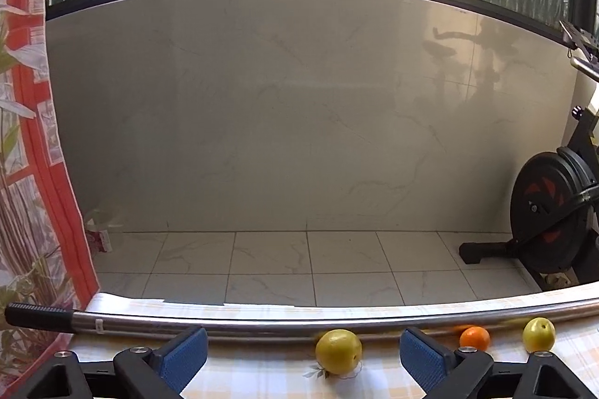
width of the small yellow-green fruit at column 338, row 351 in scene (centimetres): 4.9
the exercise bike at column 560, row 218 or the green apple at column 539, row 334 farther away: exercise bike
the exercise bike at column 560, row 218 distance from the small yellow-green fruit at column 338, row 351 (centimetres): 111.6
